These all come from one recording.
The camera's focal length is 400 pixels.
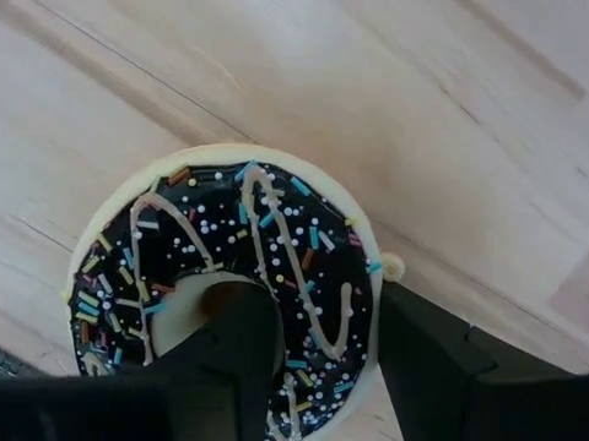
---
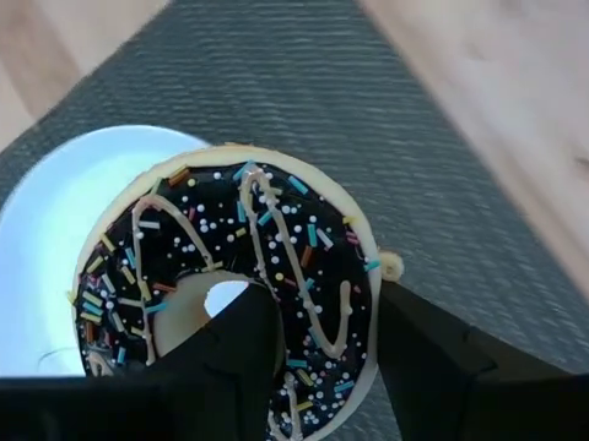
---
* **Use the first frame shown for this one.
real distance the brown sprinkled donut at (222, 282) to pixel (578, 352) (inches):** 4.3
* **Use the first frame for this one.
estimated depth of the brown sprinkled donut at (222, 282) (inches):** 3.5
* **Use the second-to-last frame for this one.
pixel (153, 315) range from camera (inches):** 3.4
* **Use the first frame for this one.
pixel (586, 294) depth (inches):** 4.6
